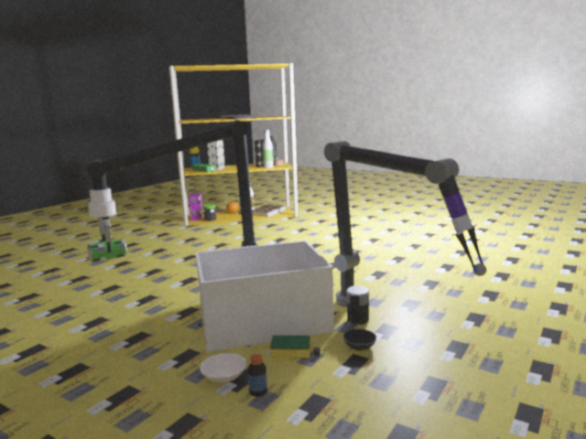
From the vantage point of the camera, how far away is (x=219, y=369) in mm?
1311

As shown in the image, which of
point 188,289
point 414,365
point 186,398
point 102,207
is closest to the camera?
point 186,398

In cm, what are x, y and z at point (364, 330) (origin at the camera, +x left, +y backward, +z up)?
(-21.9, -144.2, -34.0)

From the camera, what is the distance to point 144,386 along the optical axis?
49.25 inches

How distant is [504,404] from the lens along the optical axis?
1124mm

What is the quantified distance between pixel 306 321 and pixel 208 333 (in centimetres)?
30.2

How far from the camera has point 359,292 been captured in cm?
152.9

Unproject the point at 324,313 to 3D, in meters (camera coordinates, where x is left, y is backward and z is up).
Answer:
(-0.099, -1.483, -0.295)

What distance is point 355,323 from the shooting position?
154.0cm

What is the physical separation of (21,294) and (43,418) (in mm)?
936

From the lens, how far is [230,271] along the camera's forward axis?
1.682 meters

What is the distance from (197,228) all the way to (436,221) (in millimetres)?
1411

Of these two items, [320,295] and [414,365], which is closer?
[414,365]

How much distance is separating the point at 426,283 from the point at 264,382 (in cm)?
92.1

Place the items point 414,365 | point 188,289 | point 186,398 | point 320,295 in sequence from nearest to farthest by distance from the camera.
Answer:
1. point 186,398
2. point 414,365
3. point 320,295
4. point 188,289

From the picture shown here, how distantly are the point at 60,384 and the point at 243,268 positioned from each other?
0.669 metres

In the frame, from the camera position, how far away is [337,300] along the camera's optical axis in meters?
1.694

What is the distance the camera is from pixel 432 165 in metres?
1.303

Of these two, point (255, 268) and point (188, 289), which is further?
point (188, 289)

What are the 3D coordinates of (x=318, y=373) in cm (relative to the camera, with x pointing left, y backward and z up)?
(-6.8, -128.0, -41.8)

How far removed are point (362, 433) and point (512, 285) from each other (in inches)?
41.40

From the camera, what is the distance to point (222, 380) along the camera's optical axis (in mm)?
1226

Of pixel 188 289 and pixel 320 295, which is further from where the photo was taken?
pixel 188 289
